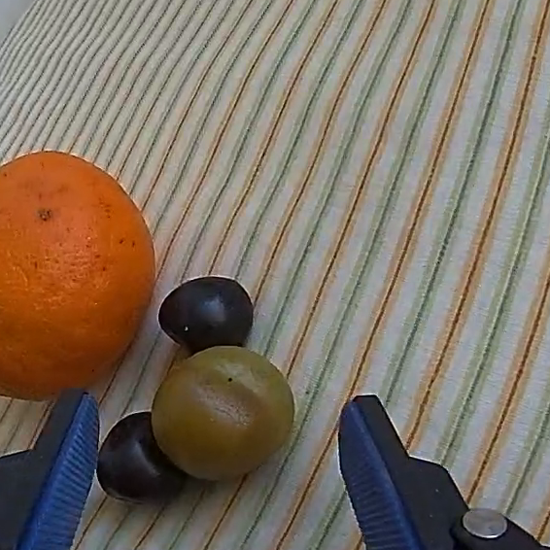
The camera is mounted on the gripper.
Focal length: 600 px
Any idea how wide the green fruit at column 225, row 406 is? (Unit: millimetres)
33 millimetres
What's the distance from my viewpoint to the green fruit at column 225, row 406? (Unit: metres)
0.132 metres
